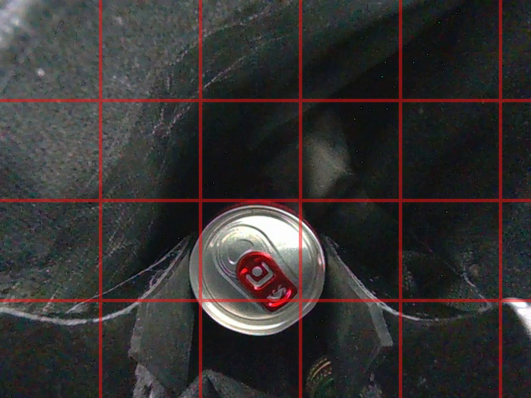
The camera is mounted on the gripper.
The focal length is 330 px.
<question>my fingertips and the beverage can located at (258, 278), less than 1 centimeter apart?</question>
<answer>No</answer>
